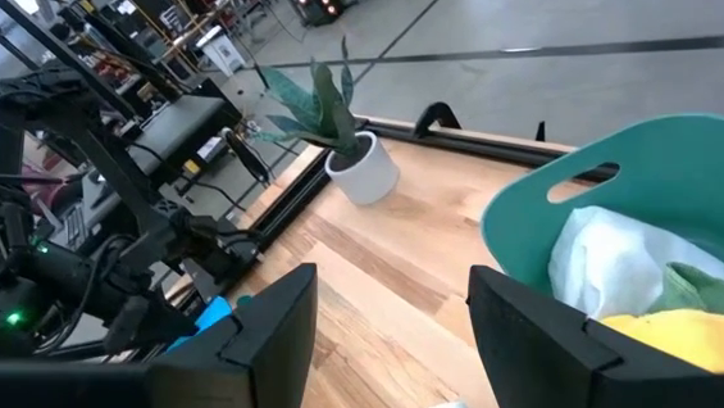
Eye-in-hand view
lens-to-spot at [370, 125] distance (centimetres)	80.9
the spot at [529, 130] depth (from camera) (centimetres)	195.5
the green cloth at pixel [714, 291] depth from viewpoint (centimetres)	25.9
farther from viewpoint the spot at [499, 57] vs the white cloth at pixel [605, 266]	spot at [499, 57]
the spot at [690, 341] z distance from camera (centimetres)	23.5
